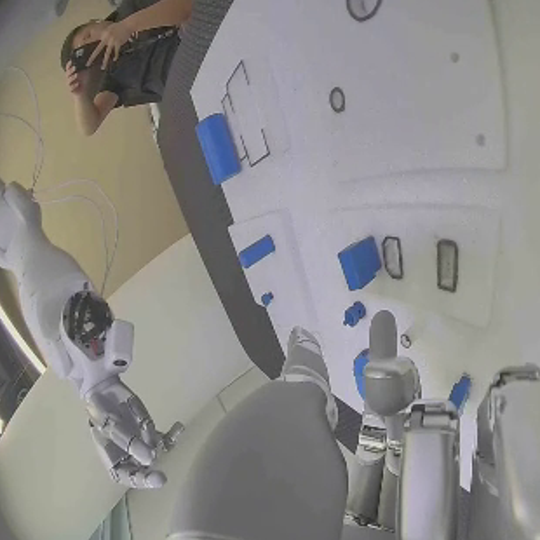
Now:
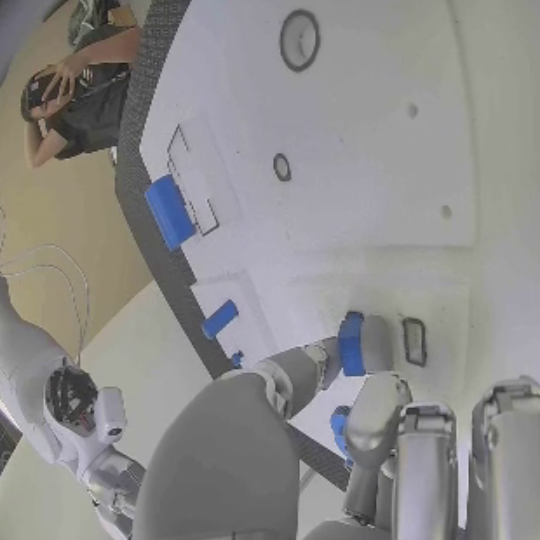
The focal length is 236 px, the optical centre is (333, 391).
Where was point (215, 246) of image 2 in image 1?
[260, 178]
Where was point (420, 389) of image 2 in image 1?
[449, 318]
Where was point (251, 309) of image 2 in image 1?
[289, 244]
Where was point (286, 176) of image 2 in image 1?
[340, 108]
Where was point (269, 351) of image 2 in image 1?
[300, 287]
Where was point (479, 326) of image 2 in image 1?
[508, 253]
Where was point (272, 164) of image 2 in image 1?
[328, 97]
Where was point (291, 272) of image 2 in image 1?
[334, 202]
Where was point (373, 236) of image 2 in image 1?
[416, 161]
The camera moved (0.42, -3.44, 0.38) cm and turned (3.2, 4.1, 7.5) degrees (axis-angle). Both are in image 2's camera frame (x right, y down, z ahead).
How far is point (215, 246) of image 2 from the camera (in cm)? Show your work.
Same point in image 1: (260, 178)
Lens distortion: too large to triangulate
Depth ≈ 19.7 cm
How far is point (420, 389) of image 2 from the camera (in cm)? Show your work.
Same point in image 1: (449, 318)
Lens distortion: too large to triangulate
Depth ≈ 13.1 cm
